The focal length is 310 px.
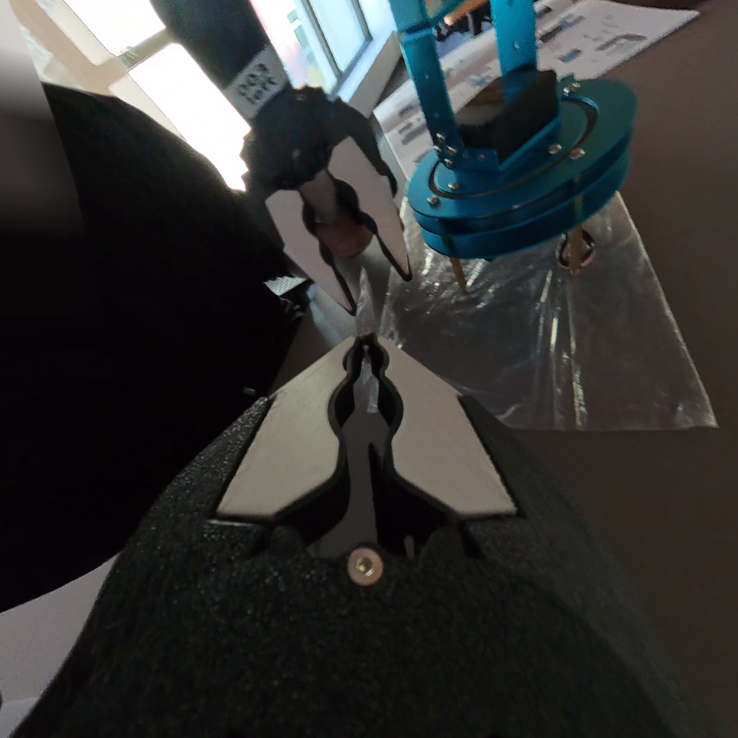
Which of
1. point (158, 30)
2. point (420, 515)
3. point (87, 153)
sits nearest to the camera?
point (420, 515)

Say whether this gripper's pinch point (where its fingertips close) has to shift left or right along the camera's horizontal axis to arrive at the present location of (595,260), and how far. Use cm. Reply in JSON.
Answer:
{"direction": "right", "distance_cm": 14.6}

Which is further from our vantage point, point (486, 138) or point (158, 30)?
point (158, 30)

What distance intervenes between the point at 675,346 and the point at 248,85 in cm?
28.4

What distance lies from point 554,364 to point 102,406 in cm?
33.5

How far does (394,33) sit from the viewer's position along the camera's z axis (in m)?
3.678

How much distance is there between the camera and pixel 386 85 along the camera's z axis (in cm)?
353.1

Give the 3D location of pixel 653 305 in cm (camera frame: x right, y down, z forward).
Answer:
(15.4, -3.4, 16.7)

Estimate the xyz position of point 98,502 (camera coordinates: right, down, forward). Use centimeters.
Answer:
(-22.8, 11.3, 26.1)

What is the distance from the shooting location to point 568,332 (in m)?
0.182

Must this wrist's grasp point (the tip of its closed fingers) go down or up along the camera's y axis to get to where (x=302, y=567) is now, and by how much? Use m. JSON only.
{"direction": "down", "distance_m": 0.048}

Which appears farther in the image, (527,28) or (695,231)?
(695,231)

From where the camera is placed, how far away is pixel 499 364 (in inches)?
7.56

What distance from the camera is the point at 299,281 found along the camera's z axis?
0.408 m

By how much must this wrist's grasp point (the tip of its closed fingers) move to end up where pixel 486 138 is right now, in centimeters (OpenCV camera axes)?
(6.2, -10.4, 0.8)

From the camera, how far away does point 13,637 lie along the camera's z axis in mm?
891

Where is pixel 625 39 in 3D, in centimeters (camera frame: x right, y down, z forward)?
(26.3, -33.9, 31.8)

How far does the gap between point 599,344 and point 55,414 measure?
0.366m

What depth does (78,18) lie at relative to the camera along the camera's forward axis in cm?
133.1

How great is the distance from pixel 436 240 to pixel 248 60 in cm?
15.2

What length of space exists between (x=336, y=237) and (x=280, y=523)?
0.827ft

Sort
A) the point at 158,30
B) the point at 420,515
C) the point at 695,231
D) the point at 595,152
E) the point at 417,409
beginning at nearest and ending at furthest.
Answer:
the point at 420,515 → the point at 417,409 → the point at 595,152 → the point at 695,231 → the point at 158,30

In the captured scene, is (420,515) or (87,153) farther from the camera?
(87,153)

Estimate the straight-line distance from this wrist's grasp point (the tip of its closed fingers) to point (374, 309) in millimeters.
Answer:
134

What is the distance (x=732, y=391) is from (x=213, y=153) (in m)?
2.571

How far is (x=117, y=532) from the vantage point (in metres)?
0.279

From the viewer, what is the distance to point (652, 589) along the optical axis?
0.114 metres
